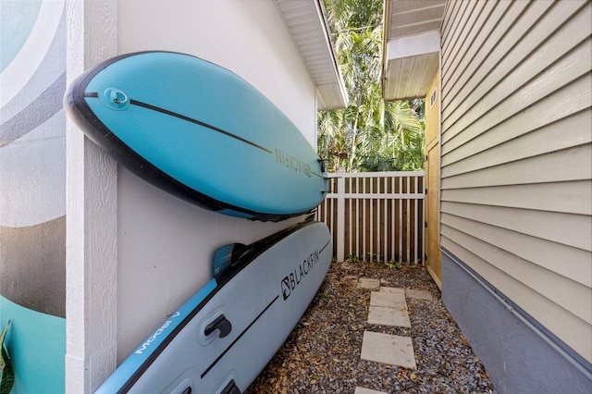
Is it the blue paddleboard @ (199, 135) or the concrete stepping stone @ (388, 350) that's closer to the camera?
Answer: The blue paddleboard, it seems.
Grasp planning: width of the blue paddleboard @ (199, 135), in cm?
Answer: Something like 71 centimeters.
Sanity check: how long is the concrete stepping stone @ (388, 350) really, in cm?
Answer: I'd say 47 centimeters.
